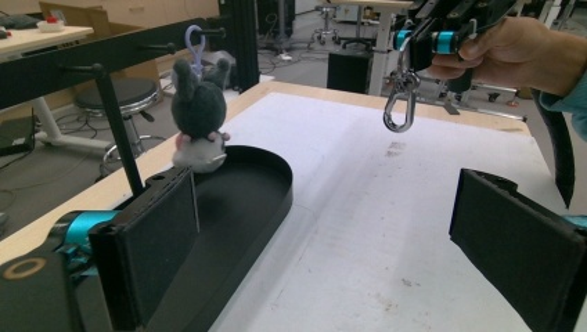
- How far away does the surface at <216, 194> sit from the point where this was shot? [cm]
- About 37.7 cm
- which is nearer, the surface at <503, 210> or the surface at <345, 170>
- The surface at <503, 210>
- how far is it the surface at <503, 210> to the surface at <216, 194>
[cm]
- About 33.9 cm
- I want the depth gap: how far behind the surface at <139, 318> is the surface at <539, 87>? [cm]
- About 23.6 cm
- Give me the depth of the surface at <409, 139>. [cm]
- About 49.8 cm
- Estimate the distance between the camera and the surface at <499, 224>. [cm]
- About 7.5 cm
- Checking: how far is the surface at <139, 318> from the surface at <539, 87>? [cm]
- About 38.0 cm
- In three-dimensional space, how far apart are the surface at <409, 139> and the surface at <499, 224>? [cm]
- About 45.0 cm
